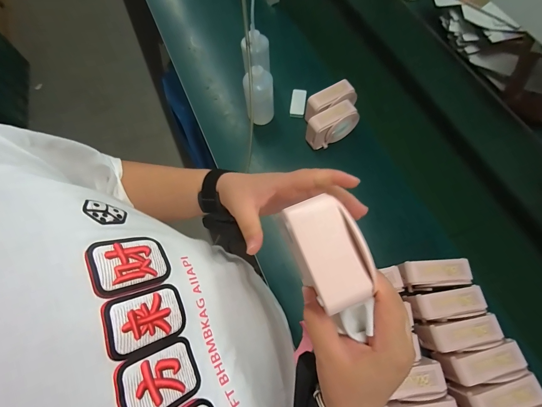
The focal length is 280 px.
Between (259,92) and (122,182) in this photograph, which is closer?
(122,182)

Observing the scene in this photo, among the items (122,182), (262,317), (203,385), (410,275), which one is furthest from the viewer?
(410,275)

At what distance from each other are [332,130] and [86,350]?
65.8 cm

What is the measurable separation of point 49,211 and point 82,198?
1.15 inches

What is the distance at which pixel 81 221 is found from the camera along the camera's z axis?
0.21 meters

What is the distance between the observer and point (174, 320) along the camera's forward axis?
0.21 meters

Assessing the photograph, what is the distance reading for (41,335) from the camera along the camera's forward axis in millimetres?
155

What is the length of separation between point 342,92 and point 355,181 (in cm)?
52.2

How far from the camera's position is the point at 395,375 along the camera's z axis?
0.732ft

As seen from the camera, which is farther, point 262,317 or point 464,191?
point 464,191

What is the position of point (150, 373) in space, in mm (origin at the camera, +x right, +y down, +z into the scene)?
(-82, 115, 189)

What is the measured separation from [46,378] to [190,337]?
89 mm

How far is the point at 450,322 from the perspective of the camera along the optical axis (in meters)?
0.52

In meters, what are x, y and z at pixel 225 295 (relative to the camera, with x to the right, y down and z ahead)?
(-0.043, 0.088, 0.267)

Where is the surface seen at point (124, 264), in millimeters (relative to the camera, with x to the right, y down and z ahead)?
(-107, 45, 204)

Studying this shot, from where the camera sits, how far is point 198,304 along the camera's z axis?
9.07 inches

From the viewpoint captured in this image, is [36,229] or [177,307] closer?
[36,229]

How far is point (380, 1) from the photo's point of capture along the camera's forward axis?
3.290 feet

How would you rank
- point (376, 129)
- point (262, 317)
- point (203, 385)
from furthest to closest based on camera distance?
point (376, 129) > point (262, 317) > point (203, 385)

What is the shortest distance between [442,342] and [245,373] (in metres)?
0.44

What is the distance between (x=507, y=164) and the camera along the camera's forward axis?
0.83 metres

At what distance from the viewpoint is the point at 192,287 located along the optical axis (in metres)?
0.23

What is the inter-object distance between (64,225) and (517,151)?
1.07 meters
